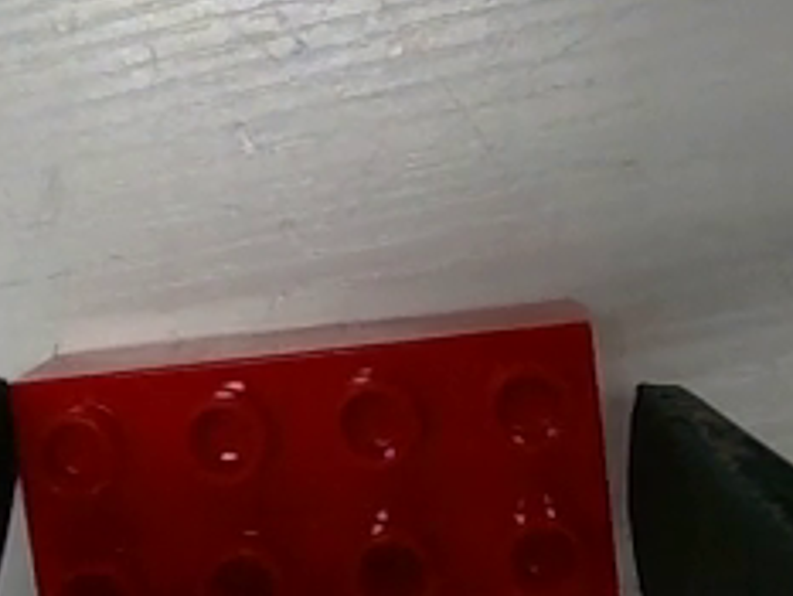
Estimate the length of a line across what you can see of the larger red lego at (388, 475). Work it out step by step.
True span ~ 6.0 cm
Edge pixels: (29, 514), (601, 453)
Span in pixels = sqrt((601 - 29)**2 + (514 - 453)**2) = 575 px
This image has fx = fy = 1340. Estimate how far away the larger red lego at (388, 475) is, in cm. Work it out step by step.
Distance = focal length * true span / span in pixels = 1340 * 6.0 / 575 = 14.0 cm
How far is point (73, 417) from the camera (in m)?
0.14
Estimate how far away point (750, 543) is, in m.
0.10
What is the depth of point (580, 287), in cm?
15.9
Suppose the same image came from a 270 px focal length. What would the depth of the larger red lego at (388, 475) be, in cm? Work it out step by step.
Distance = focal length * true span / span in pixels = 270 * 6.0 / 575 = 2.8 cm
